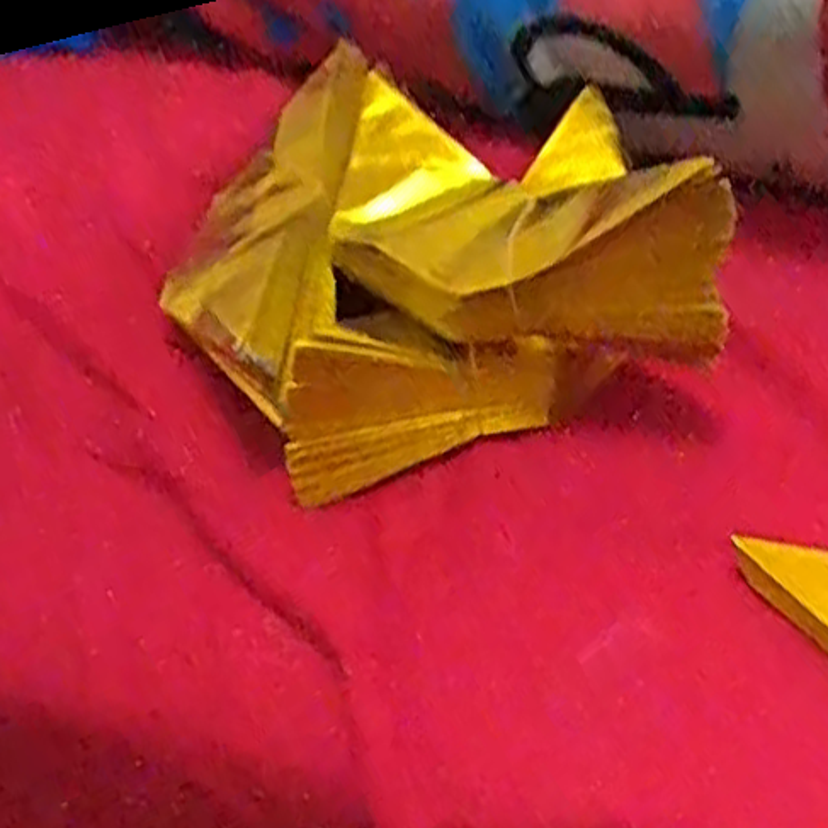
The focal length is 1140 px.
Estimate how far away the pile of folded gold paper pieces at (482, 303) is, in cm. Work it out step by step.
Edges: (160, 307), (725, 307)
Real size ≈ 19.0 cm
Apparent size = 725 − 160 = 565 px
Depth = focal length × real size / apparent size = 1140 × 19.0 / 565 = 38.3 cm
